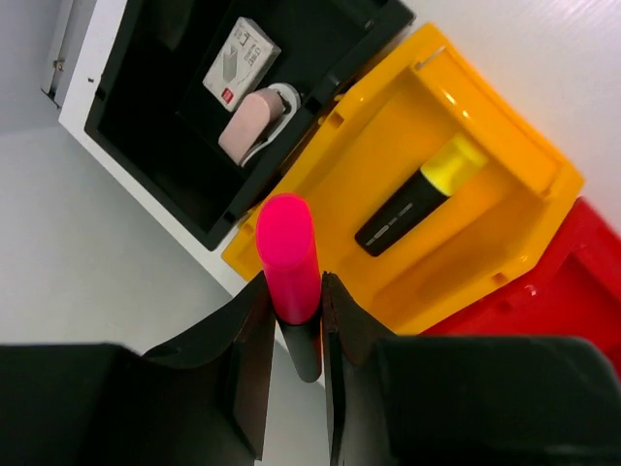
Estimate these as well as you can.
Does the camera see the white box near column 241, row 64 from a shorter distance than point column 55, row 249? Reply YES or NO.
YES

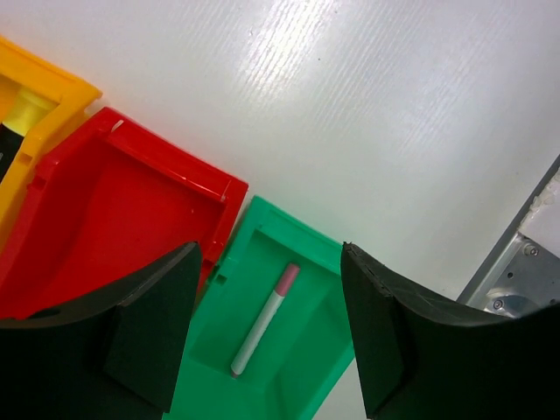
Does the camera see the metal rail near column 517, row 254 from a shorter distance than the yellow bin near column 52, row 97? Reply YES or NO.
NO

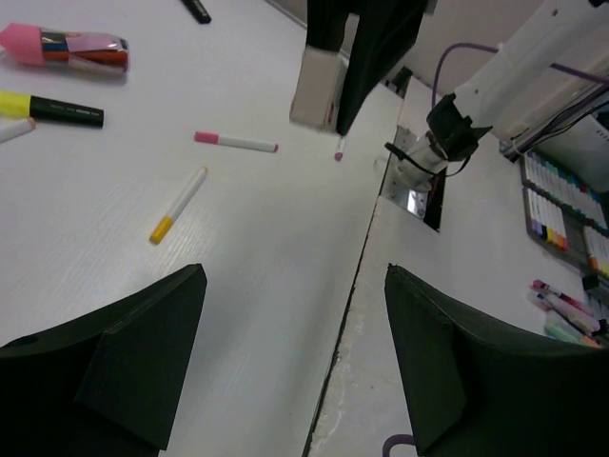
Does the camera see point column 410, row 78 from a shorter distance than point column 577, row 68? Reply YES or NO.
NO

